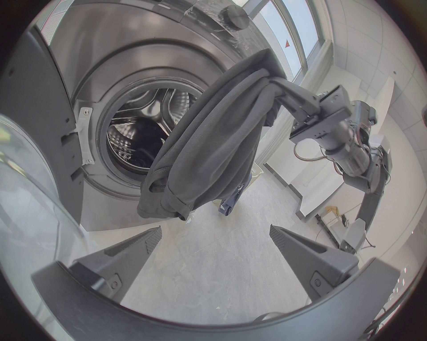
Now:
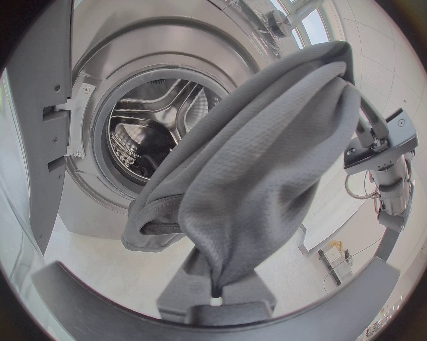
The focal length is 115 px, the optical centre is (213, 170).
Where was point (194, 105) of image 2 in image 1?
[175, 95]
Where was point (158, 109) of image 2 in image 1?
[143, 105]
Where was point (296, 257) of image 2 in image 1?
[294, 222]
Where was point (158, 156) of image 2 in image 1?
[151, 146]
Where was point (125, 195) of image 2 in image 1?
[132, 185]
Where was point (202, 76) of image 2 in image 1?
[175, 82]
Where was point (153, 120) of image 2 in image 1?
[140, 116]
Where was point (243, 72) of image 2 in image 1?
[208, 69]
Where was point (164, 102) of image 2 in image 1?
[147, 97]
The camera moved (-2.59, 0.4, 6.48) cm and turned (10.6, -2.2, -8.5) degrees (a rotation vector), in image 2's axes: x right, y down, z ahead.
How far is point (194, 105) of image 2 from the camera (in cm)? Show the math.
Match in image 1: (175, 95)
Lens distortion: too large to triangulate
Depth ≈ 43.0 cm
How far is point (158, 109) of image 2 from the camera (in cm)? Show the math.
Match in image 1: (143, 105)
Lens distortion: too large to triangulate
Depth ≈ 37.8 cm
